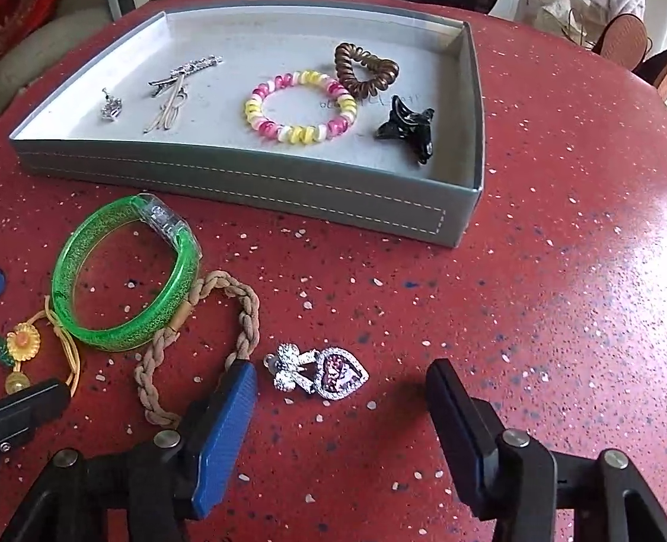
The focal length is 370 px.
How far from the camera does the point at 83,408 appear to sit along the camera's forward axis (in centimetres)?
11.6

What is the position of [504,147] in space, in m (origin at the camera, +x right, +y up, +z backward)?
(0.103, 0.074, -0.193)

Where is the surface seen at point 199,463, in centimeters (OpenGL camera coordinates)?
(-2.9, -4.1, -6.7)

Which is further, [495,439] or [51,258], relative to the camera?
[51,258]

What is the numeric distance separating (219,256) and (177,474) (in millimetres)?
103

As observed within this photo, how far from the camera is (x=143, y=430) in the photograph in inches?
4.46

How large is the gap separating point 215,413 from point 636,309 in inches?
7.51

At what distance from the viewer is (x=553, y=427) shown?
112mm

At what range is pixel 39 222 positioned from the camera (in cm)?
16.8

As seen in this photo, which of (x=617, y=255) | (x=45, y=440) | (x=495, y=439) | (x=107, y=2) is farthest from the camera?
(x=107, y=2)

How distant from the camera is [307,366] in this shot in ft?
0.40

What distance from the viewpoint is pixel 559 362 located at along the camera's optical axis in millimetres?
126

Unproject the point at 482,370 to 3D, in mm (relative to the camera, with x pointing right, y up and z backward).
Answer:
(56, -37, -126)

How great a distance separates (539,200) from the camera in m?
0.17

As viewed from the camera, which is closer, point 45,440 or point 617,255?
point 45,440

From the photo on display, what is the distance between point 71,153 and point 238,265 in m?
0.12

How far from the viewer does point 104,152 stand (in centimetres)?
15.1

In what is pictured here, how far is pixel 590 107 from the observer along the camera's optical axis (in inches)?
9.18

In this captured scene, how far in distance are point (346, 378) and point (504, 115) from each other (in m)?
0.20

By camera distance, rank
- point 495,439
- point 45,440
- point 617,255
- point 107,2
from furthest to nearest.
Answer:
point 107,2
point 617,255
point 45,440
point 495,439

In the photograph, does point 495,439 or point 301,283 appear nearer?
point 495,439

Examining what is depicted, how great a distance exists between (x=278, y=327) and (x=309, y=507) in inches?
2.64
